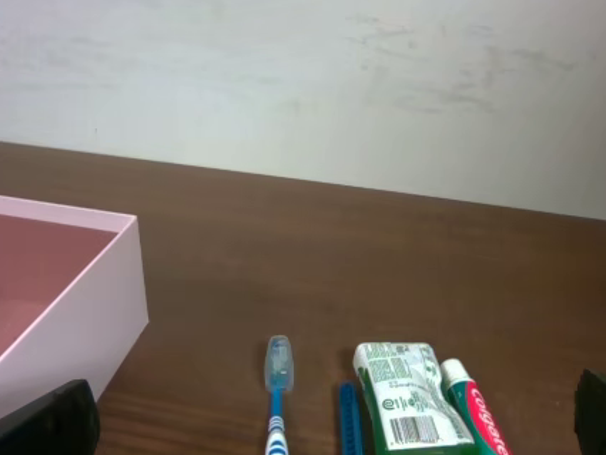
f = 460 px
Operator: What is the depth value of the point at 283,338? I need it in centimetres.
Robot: Somewhere near 31.9 centimetres.
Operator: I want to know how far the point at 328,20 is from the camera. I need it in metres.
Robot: About 0.529 metres from the camera.
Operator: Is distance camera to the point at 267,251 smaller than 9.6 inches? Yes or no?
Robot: no
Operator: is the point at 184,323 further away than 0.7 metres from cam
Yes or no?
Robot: no
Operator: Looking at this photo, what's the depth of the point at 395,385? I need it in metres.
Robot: Roughly 0.276 metres.
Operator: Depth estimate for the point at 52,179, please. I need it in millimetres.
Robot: The depth is 567 millimetres.
